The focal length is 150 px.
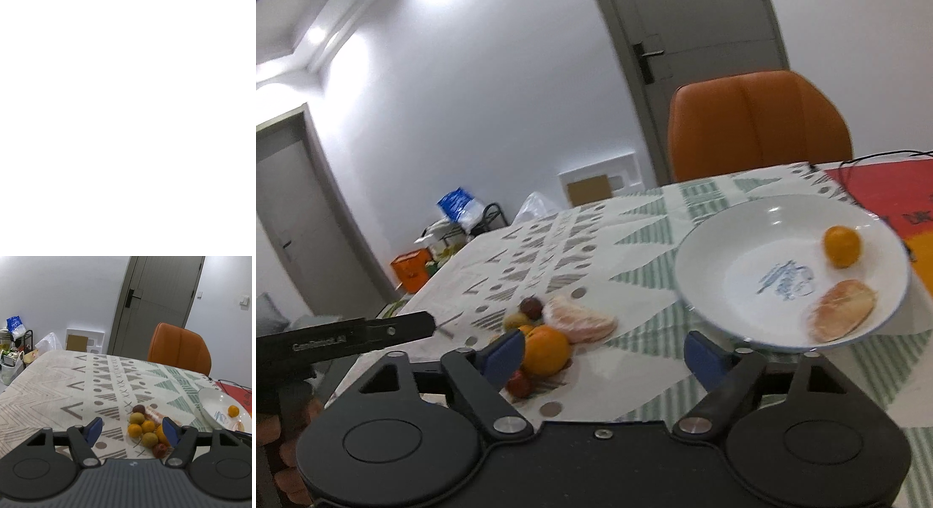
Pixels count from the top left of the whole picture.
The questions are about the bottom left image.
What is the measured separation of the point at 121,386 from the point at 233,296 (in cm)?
133.9

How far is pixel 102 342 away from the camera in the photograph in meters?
1.651

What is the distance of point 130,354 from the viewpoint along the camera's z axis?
1785 millimetres

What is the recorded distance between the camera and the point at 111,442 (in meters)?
0.221

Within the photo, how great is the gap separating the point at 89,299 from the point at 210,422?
1614 mm

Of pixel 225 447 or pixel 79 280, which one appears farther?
pixel 79 280

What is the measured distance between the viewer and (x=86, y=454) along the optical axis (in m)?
0.066

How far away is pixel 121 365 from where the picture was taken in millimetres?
484

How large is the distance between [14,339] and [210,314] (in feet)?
7.075

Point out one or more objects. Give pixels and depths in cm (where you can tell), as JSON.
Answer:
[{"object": "shoe rack", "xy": [9, 349]}, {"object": "orange chair", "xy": [179, 347], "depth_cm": 83.6}, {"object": "pomelo slice", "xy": [154, 414], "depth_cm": 28.4}, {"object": "red mat", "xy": [239, 392], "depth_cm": 57.9}]

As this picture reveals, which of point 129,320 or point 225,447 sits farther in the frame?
point 129,320

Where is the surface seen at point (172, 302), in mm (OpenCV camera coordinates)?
(545, -971, 1505)

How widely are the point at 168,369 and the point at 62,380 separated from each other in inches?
15.15

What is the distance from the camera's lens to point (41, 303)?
1.299 m

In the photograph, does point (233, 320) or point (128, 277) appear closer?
point (233, 320)

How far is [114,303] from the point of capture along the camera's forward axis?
145.1 cm

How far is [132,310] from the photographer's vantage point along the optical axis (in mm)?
1521

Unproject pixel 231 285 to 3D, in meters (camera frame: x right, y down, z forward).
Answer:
(0.959, -0.914, 0.854)
